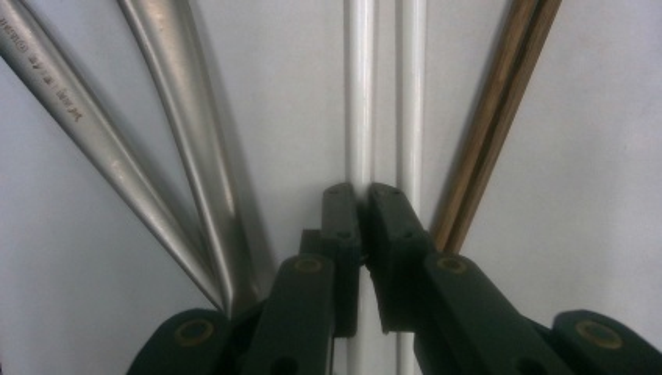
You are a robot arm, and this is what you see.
Question: Measure how far the point at 91,61 and the point at 239,63 are from each other.
[A] 4.0 centimetres
[B] 7.5 centimetres
Answer: A

Question: What distance is the point at 92,19 from the camera at?
[A] 9.2 centimetres
[B] 15.5 centimetres
Answer: A

Question: What depth would a depth sensor at the camera report for the point at 598,292?
[A] 5.8 centimetres
[B] 12.7 centimetres
[C] 27.6 centimetres
Answer: B

